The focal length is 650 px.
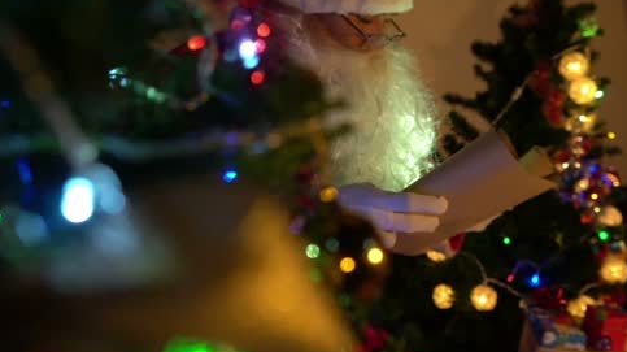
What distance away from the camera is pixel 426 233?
83 cm

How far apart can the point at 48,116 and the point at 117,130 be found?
63 millimetres

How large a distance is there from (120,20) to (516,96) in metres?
0.90

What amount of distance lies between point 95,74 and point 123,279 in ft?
0.39

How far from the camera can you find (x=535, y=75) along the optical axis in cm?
113

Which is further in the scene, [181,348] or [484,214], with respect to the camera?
[484,214]

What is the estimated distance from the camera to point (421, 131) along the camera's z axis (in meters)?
1.14

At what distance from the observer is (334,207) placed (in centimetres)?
49

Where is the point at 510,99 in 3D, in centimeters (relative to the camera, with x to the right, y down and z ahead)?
(35, -14, 116)

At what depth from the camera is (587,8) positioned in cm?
112

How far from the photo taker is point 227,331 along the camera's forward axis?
40cm

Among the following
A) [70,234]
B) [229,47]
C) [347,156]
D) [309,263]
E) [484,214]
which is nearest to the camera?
[70,234]

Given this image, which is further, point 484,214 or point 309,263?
point 484,214

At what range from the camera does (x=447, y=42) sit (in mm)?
1798

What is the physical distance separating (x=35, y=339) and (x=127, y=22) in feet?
0.61

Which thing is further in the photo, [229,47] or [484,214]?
[484,214]

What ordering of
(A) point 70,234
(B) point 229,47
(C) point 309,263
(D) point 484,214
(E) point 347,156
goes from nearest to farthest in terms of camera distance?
(A) point 70,234
(C) point 309,263
(B) point 229,47
(D) point 484,214
(E) point 347,156

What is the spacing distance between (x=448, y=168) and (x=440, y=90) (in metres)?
1.09

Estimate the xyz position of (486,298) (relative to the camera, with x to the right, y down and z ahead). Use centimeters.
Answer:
(30, 21, 112)

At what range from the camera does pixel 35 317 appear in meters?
0.37

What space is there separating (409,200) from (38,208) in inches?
18.4

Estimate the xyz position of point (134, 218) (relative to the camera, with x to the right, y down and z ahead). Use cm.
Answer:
(-11, 3, 39)

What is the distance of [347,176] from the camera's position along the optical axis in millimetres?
1036
